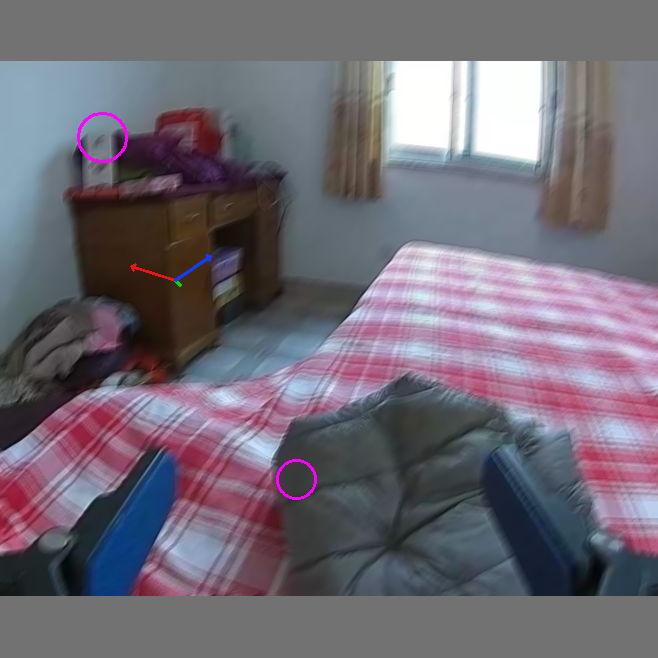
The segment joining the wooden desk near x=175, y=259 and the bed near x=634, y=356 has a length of 1514 millimetres.
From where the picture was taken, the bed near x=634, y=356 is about 706 millimetres away.
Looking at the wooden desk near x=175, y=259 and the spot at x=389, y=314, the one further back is the wooden desk near x=175, y=259.
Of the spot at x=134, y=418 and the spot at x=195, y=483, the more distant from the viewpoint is the spot at x=134, y=418.
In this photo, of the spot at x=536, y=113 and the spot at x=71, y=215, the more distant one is the spot at x=536, y=113.
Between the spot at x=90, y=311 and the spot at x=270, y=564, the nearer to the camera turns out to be the spot at x=270, y=564.
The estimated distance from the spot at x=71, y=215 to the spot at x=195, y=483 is 1646 millimetres.
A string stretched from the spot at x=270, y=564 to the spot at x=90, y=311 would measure 1481 millimetres.
